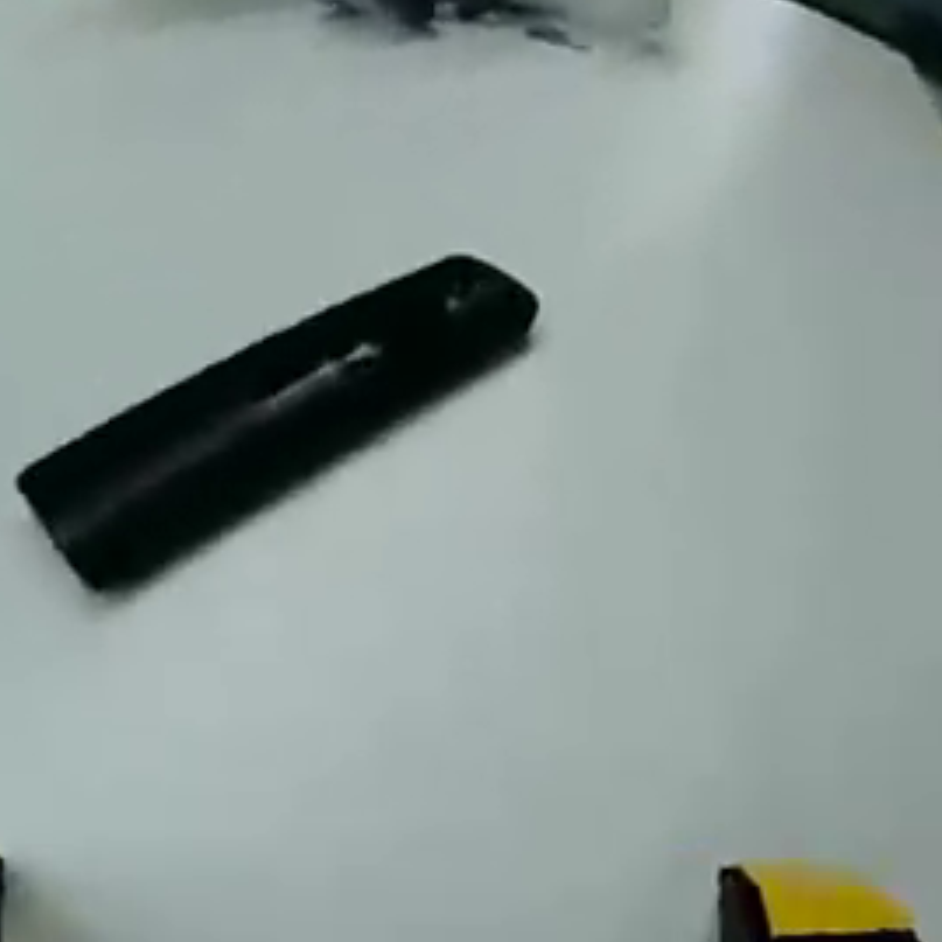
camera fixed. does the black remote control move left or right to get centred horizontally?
right
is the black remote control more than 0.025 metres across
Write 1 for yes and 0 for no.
1
